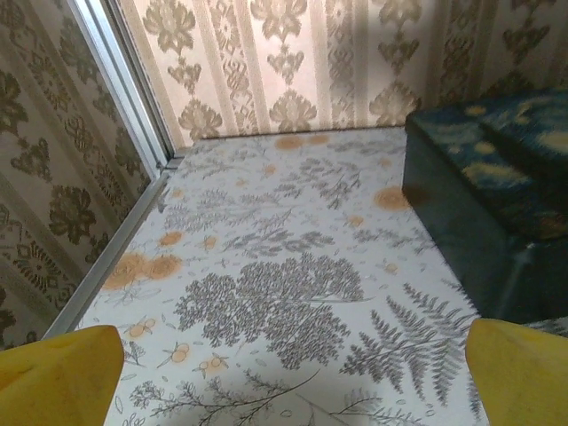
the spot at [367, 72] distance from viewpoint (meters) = 0.448
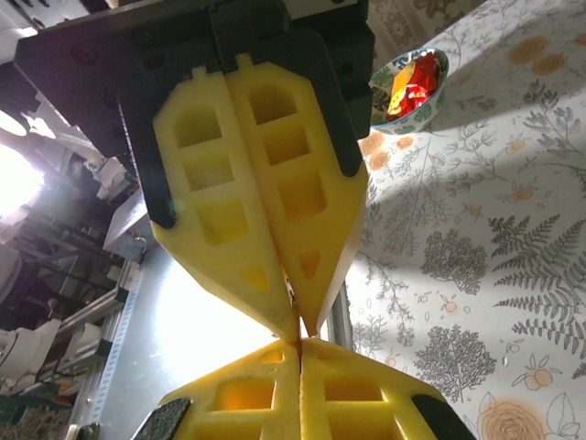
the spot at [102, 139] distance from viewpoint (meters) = 0.116
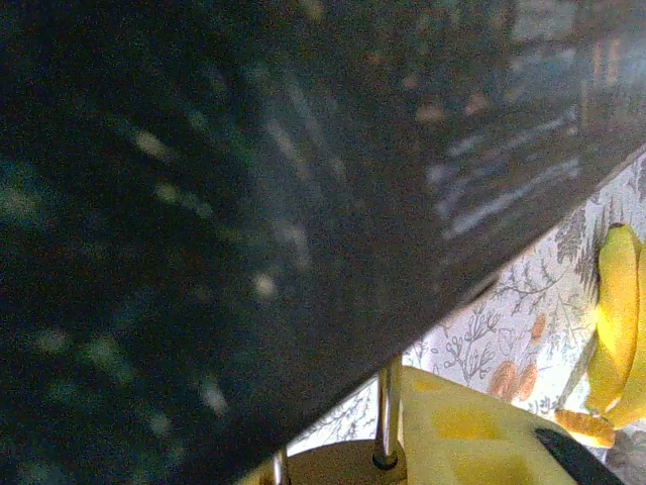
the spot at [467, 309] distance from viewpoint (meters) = 0.201
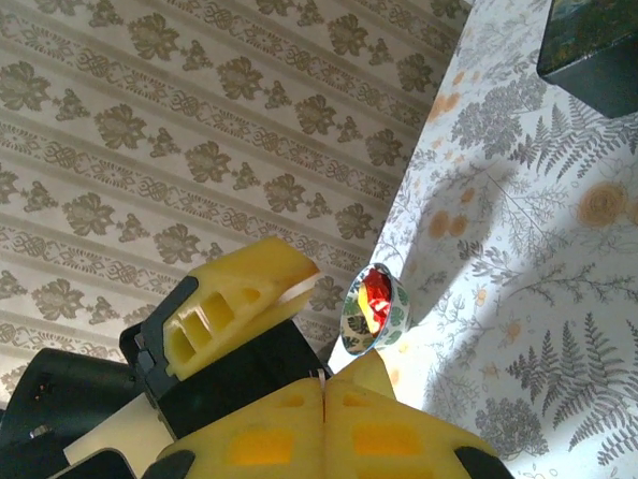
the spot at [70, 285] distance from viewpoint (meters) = 0.642
